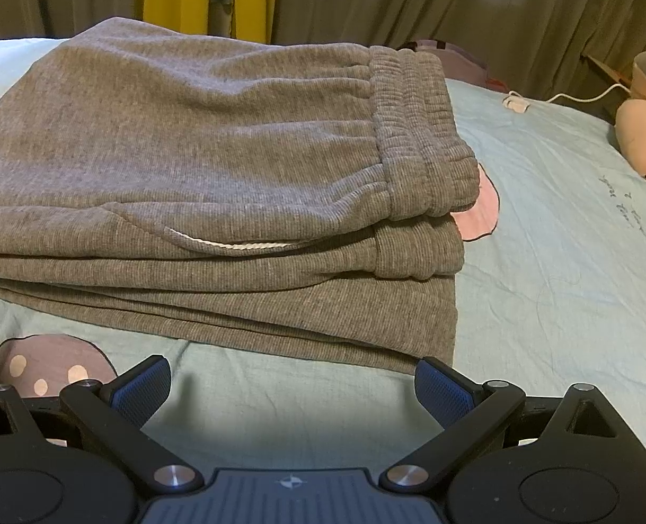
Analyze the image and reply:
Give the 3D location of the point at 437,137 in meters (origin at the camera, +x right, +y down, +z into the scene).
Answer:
(0.065, -0.069, 0.208)

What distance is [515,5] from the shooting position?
36.70 inches

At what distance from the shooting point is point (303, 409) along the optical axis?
0.186 m

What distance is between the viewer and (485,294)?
25.0 centimetres

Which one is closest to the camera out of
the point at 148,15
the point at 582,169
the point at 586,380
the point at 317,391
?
the point at 317,391

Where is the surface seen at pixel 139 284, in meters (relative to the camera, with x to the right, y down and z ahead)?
(-0.085, 0.010, 0.171)

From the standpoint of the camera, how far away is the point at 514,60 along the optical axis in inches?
41.93

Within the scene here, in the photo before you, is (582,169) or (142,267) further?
(582,169)

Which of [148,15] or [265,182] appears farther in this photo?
[148,15]

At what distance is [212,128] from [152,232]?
99 millimetres

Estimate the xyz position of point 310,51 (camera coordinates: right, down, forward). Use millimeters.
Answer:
(-7, -151, 256)

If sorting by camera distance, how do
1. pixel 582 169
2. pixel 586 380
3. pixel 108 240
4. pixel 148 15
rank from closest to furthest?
pixel 108 240
pixel 586 380
pixel 582 169
pixel 148 15

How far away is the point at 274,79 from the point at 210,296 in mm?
147

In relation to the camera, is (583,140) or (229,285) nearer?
(229,285)

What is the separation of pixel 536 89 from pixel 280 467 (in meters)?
1.386

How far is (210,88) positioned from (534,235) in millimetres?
275

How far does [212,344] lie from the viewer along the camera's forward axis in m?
0.197

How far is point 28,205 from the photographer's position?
168 mm

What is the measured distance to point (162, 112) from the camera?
244mm

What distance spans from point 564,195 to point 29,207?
44.3cm

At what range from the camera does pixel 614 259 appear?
1.020 feet

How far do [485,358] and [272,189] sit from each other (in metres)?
0.158

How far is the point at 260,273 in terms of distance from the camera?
183mm
